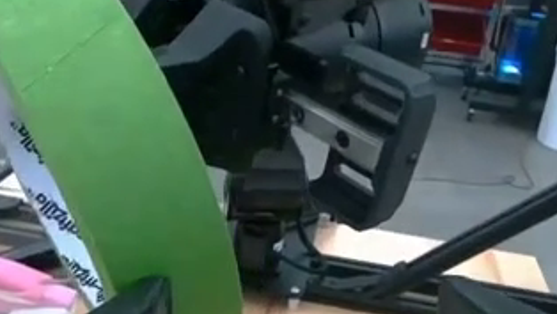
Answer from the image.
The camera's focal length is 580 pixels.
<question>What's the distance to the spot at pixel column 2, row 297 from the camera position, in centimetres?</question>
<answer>About 53.6 cm</answer>
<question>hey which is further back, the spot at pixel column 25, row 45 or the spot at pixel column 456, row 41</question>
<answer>The spot at pixel column 456, row 41</answer>
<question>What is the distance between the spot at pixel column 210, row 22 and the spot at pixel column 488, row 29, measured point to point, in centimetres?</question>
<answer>About 471.1 cm</answer>
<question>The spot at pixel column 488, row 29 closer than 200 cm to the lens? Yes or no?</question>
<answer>No</answer>
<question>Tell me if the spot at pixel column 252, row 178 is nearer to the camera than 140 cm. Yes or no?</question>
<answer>Yes</answer>
